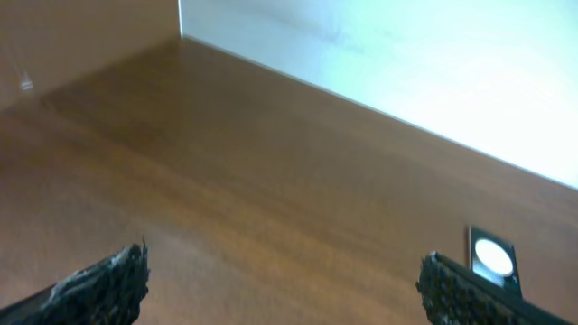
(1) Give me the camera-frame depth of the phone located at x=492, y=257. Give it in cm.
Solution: 44.5 centimeters.
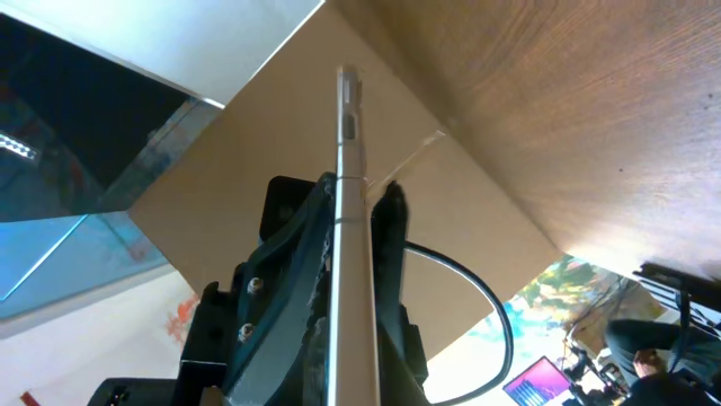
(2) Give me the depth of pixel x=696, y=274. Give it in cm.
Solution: 39.5 centimeters.
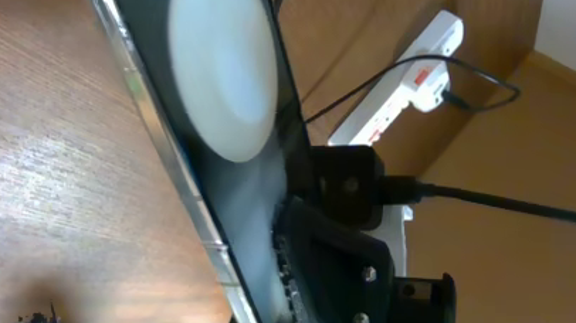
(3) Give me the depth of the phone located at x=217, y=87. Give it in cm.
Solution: 12.0 centimeters.
